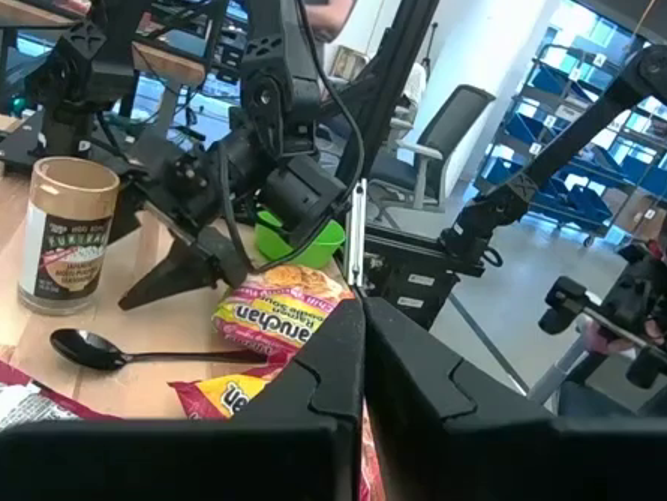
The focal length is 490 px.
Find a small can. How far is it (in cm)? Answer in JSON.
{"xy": [65, 233], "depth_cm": 34.9}
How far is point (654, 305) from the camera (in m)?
0.56
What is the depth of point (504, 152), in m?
4.57
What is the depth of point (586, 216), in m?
4.90
